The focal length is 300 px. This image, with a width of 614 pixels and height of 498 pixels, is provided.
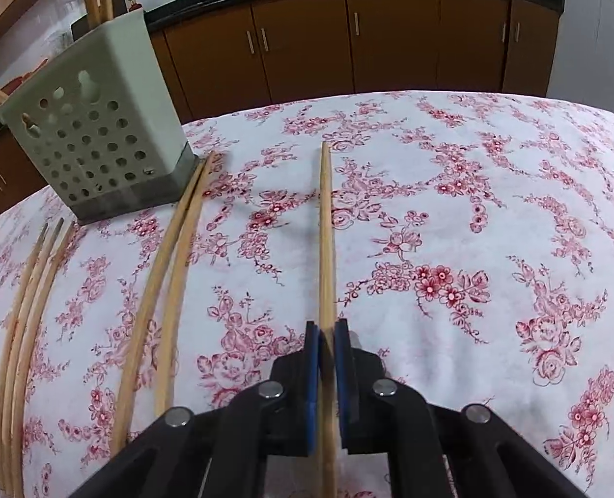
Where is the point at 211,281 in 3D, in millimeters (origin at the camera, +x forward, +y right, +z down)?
(159, -52, 17)

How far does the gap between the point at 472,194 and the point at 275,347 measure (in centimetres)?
15.3

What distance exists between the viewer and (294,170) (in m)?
0.210

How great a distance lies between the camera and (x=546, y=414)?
0.276ft

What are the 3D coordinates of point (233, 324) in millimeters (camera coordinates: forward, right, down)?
(140, -36, 36)

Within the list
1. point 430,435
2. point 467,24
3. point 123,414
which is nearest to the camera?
point 430,435

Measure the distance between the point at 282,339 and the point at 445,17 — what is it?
56.92 inches

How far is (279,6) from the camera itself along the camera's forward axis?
2.949 ft

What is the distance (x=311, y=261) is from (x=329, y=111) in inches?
6.88

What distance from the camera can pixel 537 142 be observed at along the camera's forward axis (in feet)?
0.678

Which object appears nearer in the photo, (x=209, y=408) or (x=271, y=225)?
(x=209, y=408)

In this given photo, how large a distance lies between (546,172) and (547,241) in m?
0.082

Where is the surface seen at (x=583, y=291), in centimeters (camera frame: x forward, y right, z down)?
(11.4, 15.4, 2.3)

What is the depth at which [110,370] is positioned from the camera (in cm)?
13.1

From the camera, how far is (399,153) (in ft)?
0.685

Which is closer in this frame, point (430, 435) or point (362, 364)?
point (430, 435)

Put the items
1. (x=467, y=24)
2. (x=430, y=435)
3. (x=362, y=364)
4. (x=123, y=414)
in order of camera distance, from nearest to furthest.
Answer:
(x=430, y=435) < (x=362, y=364) < (x=123, y=414) < (x=467, y=24)

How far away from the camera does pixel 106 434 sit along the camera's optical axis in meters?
0.107

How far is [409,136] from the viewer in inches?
8.74

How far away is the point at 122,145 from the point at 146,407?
16.5cm

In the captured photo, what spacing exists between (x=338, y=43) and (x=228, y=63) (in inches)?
18.35

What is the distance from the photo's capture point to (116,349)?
0.456ft
